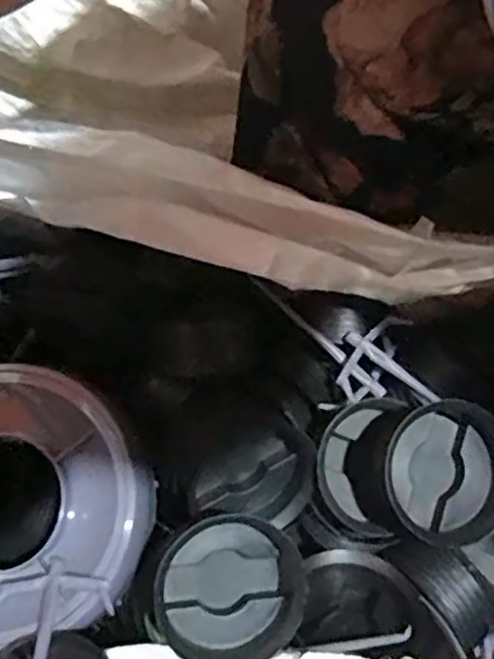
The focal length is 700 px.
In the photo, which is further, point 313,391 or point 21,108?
point 21,108

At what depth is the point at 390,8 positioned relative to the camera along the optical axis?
1.036 ft

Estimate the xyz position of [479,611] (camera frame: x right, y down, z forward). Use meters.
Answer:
(0.127, 0.154, 0.386)

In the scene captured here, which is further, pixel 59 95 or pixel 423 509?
pixel 59 95

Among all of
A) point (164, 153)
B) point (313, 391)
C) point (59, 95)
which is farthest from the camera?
point (59, 95)

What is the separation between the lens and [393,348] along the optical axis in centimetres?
44.9

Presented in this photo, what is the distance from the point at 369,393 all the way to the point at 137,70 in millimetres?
271

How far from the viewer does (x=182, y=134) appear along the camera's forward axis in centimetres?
53.1

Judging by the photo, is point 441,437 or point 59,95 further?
point 59,95

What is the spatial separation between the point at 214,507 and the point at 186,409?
0.199 feet

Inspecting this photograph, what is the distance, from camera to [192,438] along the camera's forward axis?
41.6cm

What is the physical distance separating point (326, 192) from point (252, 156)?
0.175ft

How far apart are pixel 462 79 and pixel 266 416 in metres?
0.214

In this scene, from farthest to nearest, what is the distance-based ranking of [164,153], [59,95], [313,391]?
[59,95] → [313,391] → [164,153]

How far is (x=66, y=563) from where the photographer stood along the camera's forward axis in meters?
0.374

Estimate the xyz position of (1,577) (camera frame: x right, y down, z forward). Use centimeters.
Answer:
(-13.1, 13.3, 37.2)

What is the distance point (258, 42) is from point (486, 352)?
24.1cm

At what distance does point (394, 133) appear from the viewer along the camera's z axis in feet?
1.254

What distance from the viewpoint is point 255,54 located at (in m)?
0.374

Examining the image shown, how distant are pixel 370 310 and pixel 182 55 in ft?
0.730

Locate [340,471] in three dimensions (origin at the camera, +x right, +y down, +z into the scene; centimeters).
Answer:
(5.5, 8.4, 41.8)

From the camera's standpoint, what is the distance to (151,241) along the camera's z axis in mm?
397

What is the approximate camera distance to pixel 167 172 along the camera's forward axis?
384 millimetres
